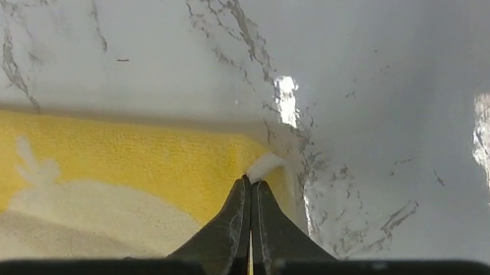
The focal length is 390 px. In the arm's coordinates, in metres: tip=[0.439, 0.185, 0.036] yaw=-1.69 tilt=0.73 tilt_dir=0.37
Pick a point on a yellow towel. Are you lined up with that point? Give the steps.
Yellow towel: at (40, 186)
Going straight down, the gripper lands at: (273, 171)
Gap right in the picture ≈ -0.139 m
Gap up in the picture ≈ -0.024 m
Picture right, in the arm's axes = (cos(yaw), sin(yaw)) = (cos(-1.69), sin(-1.69)) = (-0.119, -0.993)
Picture up, in the arm's axes = (-sin(yaw), cos(yaw)) = (0.993, -0.119)
Move = gap right × picture right + gap up × picture up = -0.139 × (-0.119, -0.993) + (-0.024) × (0.993, -0.119) = (-0.007, 0.141) m
New position = tip + move = (0.439, 0.185) + (-0.007, 0.141) = (0.432, 0.326) m
Length of the move = √((-0.007)² + 0.141²) = 0.141 m
Lined up (within 0.02 m)? 0.141 ≥ 0.02, so no
